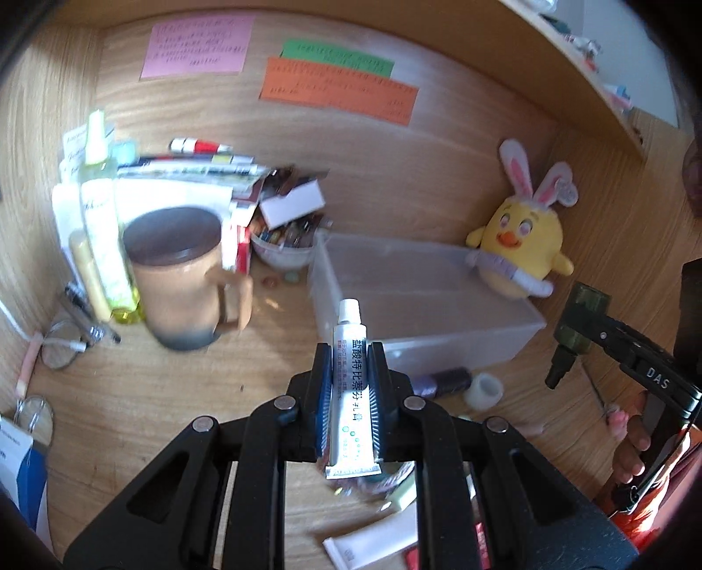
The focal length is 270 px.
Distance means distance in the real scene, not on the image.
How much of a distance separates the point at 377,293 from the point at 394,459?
296mm

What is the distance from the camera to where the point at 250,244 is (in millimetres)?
319

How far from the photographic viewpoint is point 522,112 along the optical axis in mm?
337

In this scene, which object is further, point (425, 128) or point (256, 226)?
point (425, 128)

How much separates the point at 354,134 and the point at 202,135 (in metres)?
0.208

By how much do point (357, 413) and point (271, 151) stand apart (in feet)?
1.109

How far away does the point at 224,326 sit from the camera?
22.5 centimetres

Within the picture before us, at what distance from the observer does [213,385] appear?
0.672 feet

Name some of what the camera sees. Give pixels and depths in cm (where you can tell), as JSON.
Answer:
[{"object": "white tube", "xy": [350, 386], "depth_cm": 10.6}, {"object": "clear plastic bin", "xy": [421, 307]}]

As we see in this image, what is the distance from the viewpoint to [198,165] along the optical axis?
226mm

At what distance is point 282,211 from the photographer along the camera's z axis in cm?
30.1

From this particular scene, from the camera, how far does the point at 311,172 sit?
0.355m

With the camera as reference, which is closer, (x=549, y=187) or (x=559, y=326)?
(x=559, y=326)

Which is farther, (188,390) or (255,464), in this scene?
(188,390)

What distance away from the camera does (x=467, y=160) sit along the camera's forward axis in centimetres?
39.0

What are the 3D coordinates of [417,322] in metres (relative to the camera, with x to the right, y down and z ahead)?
(0.083, 0.048, 0.329)

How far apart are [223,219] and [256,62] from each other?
0.701 ft

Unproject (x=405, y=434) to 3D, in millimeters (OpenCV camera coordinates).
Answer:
(16, 43, 68)
